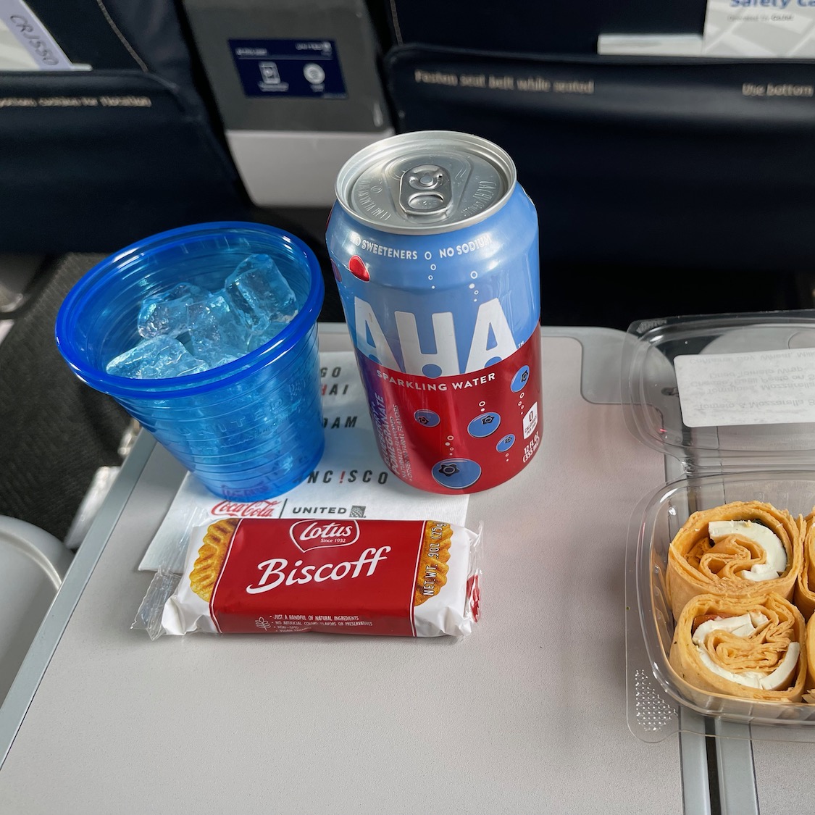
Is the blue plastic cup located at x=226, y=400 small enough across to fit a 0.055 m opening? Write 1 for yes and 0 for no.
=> 0
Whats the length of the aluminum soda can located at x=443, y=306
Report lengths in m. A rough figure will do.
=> Around 0.11 m
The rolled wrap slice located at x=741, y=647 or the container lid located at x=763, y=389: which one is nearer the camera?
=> The rolled wrap slice
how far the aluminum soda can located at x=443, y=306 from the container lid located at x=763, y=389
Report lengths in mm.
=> Around 153 mm
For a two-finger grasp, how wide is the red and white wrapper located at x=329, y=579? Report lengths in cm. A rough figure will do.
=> Around 4 cm
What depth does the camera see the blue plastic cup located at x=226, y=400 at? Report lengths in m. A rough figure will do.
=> Around 0.33 m
